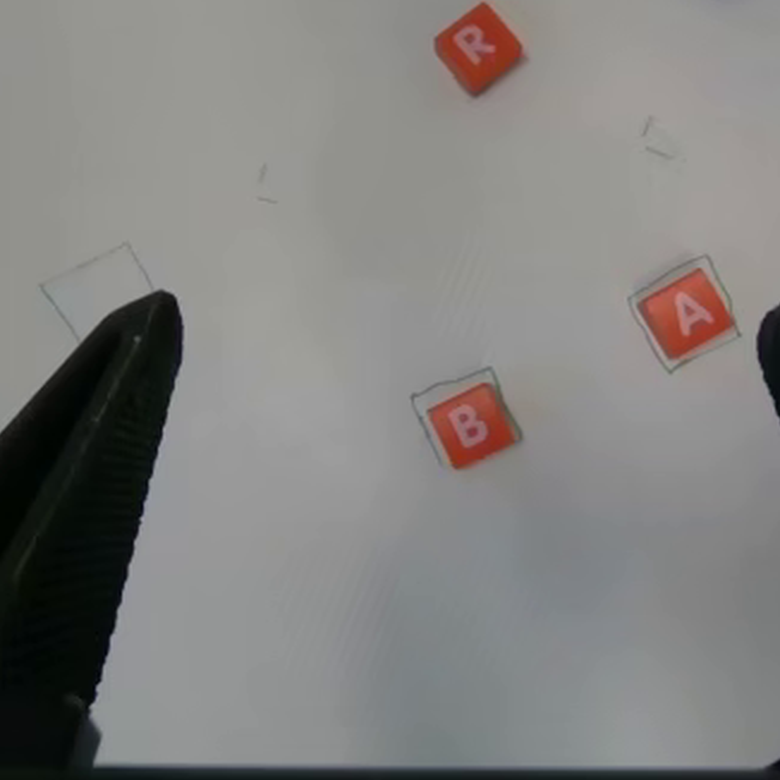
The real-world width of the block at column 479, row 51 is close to 0.033 metres.
